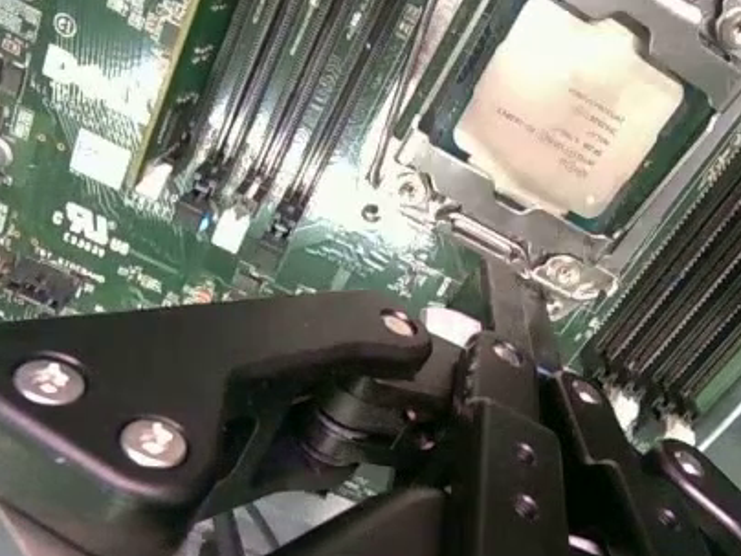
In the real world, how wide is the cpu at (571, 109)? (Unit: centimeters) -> 4.3 centimetres
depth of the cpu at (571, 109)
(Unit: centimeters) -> 16.9 centimetres
